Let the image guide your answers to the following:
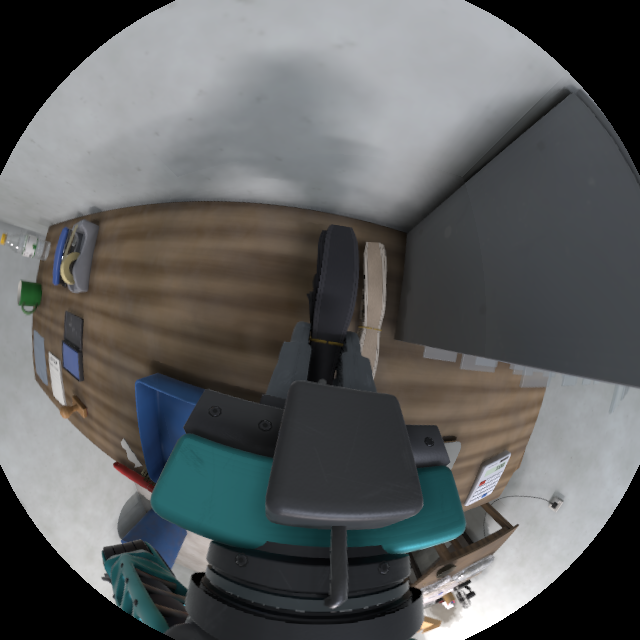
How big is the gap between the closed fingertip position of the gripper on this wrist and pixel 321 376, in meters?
0.032

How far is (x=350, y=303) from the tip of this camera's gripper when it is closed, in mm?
38

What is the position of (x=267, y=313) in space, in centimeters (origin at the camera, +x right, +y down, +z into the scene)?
(-6.9, -0.9, 27.2)

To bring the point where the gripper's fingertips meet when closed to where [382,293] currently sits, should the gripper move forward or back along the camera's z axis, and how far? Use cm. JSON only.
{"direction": "forward", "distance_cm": 9.2}

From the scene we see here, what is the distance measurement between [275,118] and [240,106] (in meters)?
0.033

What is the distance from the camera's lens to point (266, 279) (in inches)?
10.72

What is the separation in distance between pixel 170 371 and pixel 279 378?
27.6 centimetres

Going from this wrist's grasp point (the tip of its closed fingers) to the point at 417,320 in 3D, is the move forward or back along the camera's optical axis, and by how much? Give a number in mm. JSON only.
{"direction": "forward", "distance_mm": 63}

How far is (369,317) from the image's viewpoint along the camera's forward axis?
0.821ft

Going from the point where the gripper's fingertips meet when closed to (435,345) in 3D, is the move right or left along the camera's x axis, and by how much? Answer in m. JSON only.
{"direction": "right", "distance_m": 0.104}

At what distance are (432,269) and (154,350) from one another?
15.82 inches

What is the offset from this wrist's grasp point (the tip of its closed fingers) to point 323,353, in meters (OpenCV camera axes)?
(-0.001, 0.005, -0.022)

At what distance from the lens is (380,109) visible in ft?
0.313

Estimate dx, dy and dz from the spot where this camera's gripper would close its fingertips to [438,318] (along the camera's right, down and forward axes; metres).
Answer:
(0.109, -0.018, 0.021)

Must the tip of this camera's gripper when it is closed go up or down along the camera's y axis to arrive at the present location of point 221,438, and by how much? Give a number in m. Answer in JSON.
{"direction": "down", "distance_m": 0.019}

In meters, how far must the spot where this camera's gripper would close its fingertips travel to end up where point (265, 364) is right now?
0.143

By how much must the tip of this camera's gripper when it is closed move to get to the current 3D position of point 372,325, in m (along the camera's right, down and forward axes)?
(0.060, -0.010, 0.093)

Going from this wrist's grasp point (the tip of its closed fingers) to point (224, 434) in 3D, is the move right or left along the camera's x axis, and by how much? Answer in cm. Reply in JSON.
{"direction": "left", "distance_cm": 3.3}

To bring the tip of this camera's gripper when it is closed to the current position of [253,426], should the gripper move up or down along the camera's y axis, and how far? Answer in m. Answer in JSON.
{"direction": "down", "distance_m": 0.017}

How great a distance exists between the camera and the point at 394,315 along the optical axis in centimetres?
28.1
